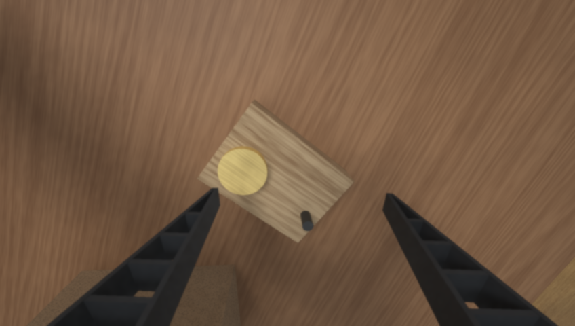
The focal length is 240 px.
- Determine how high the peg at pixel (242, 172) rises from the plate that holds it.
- 0.7 centimeters
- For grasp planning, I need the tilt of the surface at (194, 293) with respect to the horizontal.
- 90°
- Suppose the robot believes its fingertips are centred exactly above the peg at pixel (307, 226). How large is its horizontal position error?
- 3.3 centimeters
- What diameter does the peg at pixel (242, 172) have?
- 3.3 centimeters
